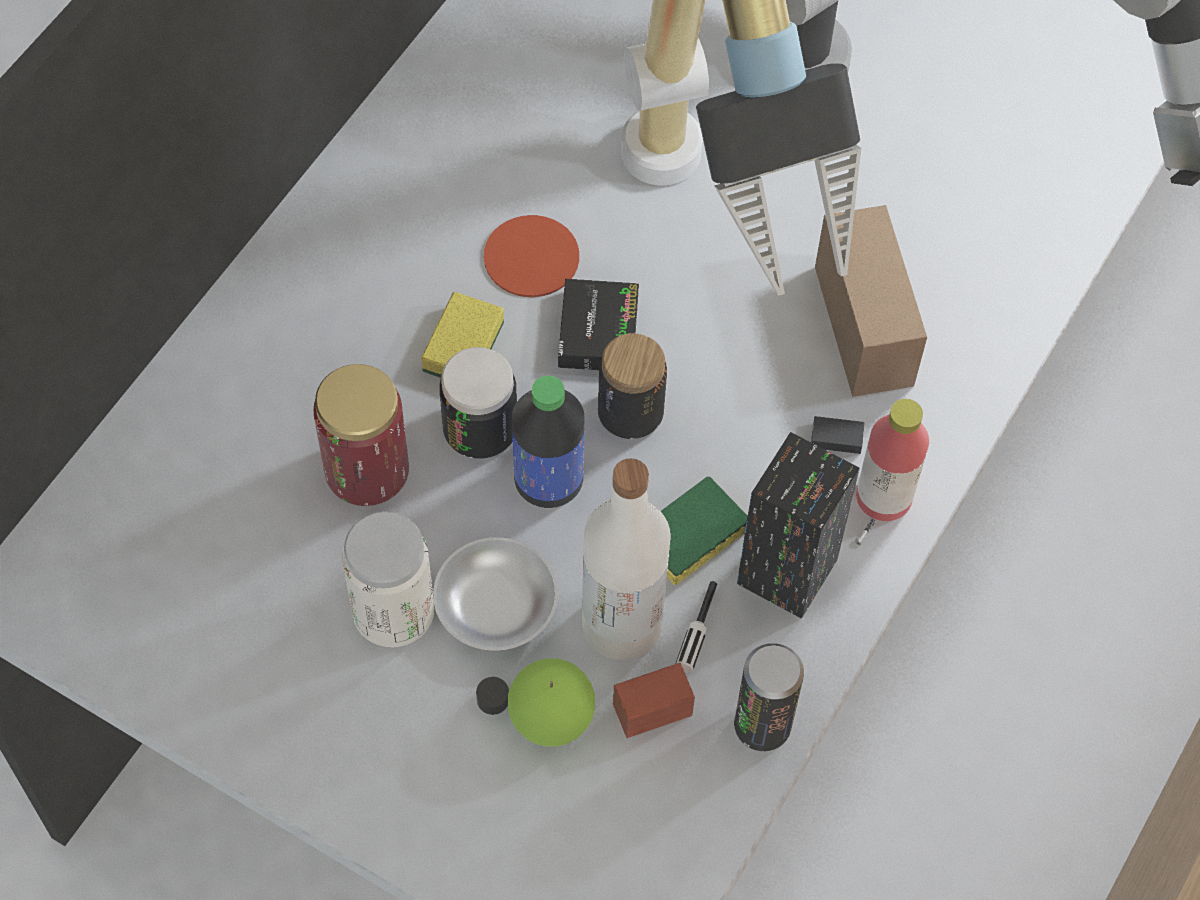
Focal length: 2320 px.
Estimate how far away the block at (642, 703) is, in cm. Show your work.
Physical size: about 7.2 cm
Opposite edges: (616, 713), (690, 687)
Size in the image = sqrt((690 - 616)^2 + (713 - 687)^2) = 78 px
Depth = focal length * physical size / size in the image = 2320 * 7.2 / 78 = 214.2 cm
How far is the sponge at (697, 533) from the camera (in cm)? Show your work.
Physical size: about 6.7 cm
Opposite edges: (673, 501), (714, 555)
Size in the image = sqrt((714 - 673)^2 + (555 - 501)^2) = 68 px
Depth = focal length * physical size / size in the image = 2320 * 6.7 / 68 = 228.6 cm
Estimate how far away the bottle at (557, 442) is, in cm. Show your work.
Physical size: about 6.5 cm
Opposite edges: (513, 442), (583, 442)
Size in the image = 583 - 513 = 70 px
Depth = focal length * physical size / size in the image = 2320 * 6.5 / 70 = 215.4 cm
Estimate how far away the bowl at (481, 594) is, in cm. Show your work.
Physical size: about 11.7 cm
Opposite edges: (433, 594), (557, 594)
Size in the image = 557 - 433 = 124 px
Depth = focal length * physical size / size in the image = 2320 * 11.7 / 124 = 218.9 cm
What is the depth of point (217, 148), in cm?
222.8
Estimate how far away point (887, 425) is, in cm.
213.7
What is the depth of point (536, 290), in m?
2.365
